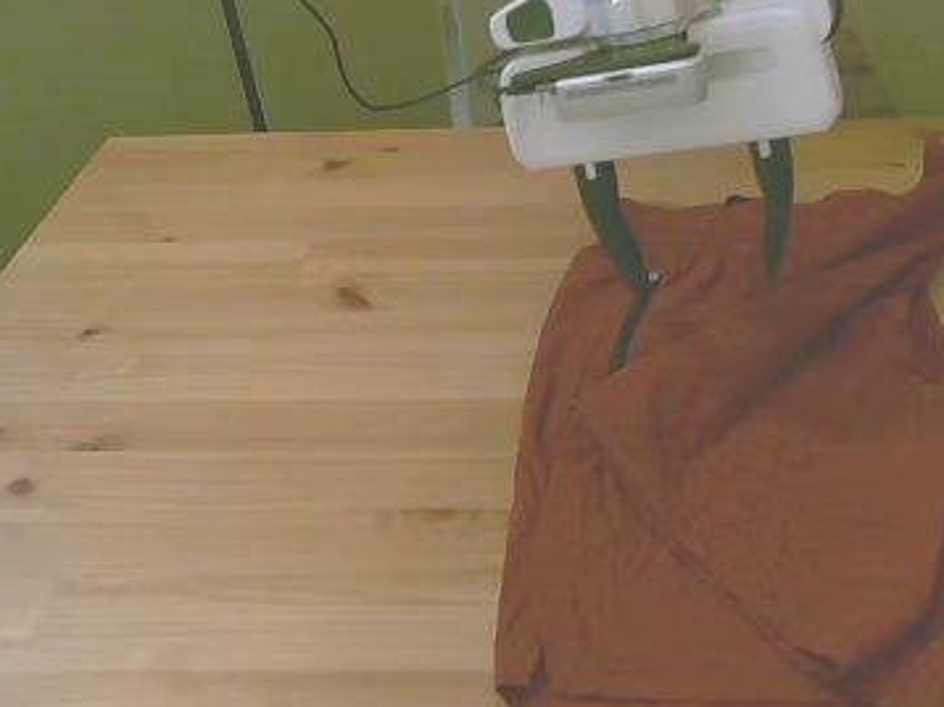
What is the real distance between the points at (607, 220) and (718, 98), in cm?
11.2
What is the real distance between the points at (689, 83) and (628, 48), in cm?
4.1
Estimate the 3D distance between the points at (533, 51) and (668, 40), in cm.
8.1
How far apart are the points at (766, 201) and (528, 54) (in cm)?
16.5
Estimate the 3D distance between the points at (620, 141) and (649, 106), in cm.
2.9
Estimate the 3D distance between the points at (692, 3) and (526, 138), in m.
0.14
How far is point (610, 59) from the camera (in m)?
0.60
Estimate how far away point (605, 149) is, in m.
0.63
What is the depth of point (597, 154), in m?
0.64
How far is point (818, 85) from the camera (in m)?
0.57
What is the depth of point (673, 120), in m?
0.61
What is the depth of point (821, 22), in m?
0.57
